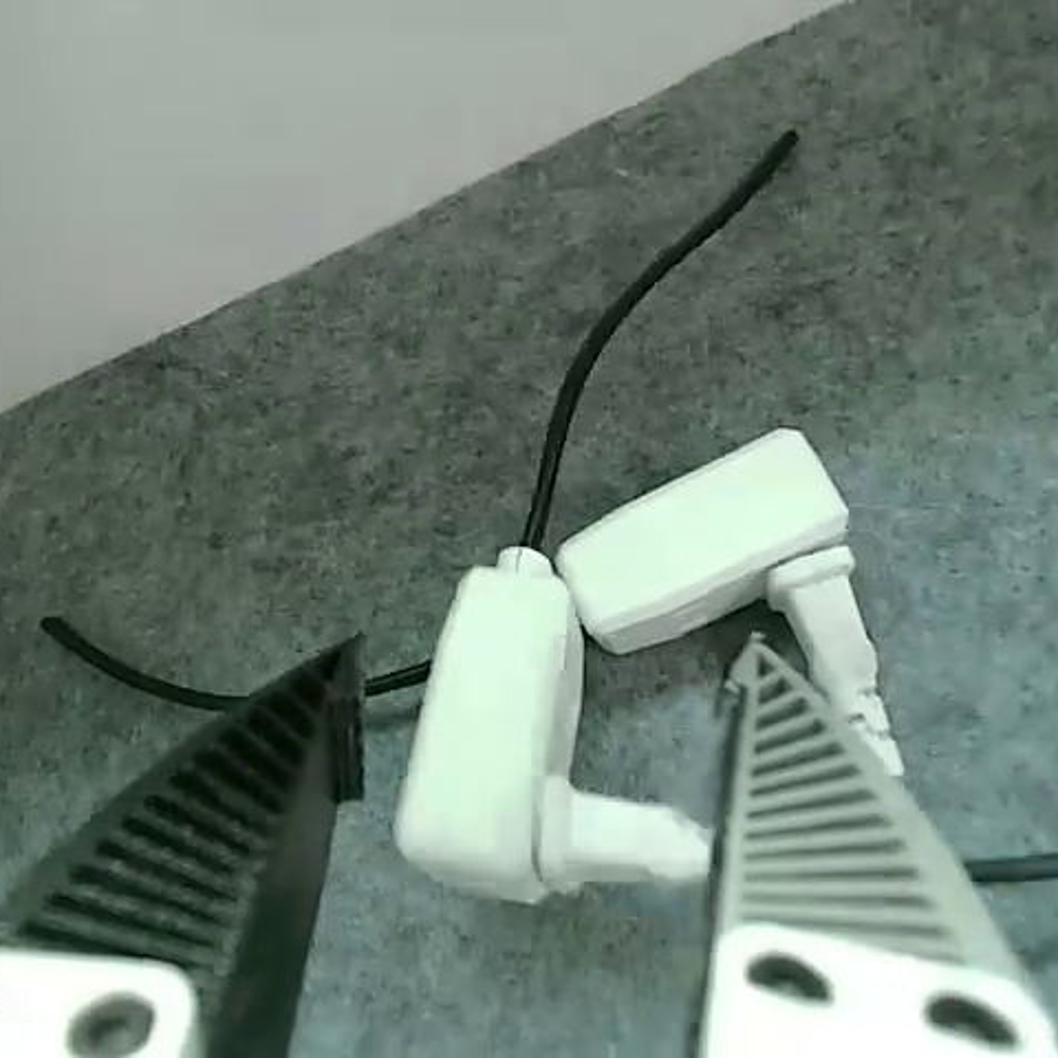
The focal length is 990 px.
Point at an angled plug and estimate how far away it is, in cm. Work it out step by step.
Position in the image: (702, 541)
Opposite edges: (578, 608), (832, 481)
Span in pixels = √((832 − 578)² + (608 − 481)²) = 284 px
Actual span ≈ 5.0 cm
Depth = focal length × actual span ÷ span in pixels = 990 × 5.0 ÷ 284 = 17.4 cm
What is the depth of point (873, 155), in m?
0.226
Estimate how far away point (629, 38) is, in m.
0.230
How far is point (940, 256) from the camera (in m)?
0.212
